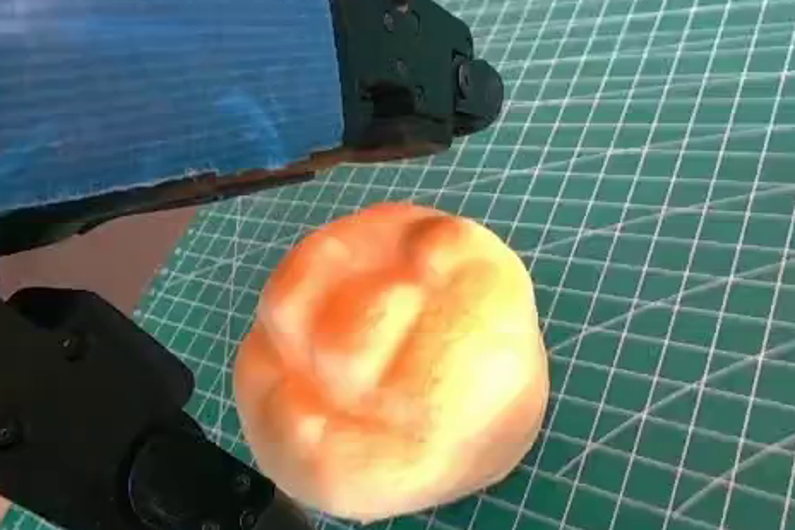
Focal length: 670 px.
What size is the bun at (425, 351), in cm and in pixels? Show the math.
True size ≈ 7.3 cm
Opposite edges: (235, 396), (539, 325)
Size in pixels = √((539 − 235)² + (396 − 325)²) = 312 px
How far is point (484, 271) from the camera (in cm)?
14.8
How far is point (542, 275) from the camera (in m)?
0.188
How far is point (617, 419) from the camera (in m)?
0.156
